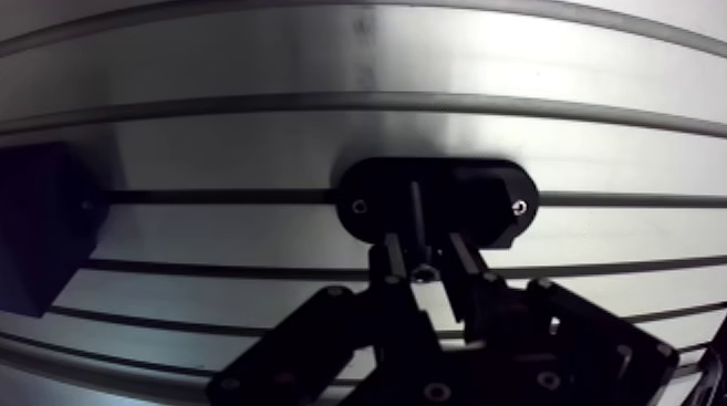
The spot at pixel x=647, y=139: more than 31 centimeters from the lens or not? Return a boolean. False
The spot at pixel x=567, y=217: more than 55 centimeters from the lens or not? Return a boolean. False
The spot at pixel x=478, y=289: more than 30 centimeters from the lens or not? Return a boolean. False
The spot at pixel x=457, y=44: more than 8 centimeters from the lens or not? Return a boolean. True
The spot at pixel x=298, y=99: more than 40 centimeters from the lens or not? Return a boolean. False
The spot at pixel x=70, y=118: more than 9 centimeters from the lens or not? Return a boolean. True
